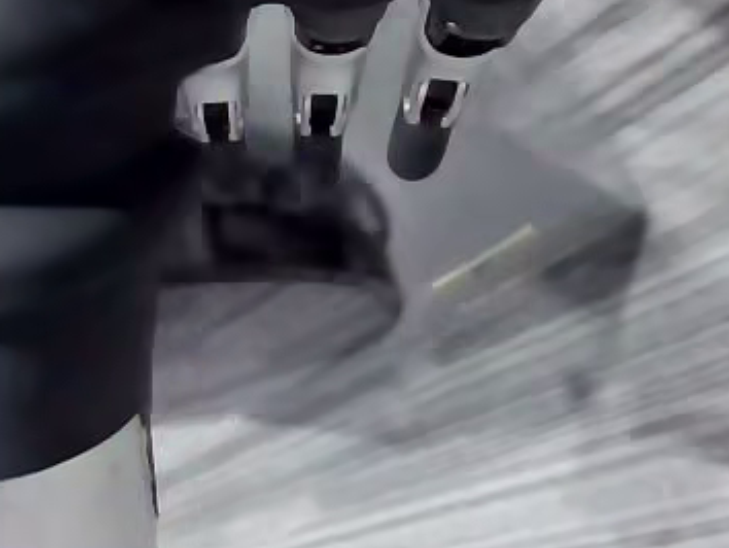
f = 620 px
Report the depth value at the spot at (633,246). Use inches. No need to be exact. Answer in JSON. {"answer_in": 24}
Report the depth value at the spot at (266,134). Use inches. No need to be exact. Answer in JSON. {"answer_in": 10}
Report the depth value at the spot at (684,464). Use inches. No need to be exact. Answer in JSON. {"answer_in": 22}
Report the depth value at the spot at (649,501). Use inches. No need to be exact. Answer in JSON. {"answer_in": 23}
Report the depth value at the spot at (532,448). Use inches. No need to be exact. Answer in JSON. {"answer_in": 25}
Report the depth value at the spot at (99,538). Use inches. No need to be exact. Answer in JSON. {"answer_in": 4}
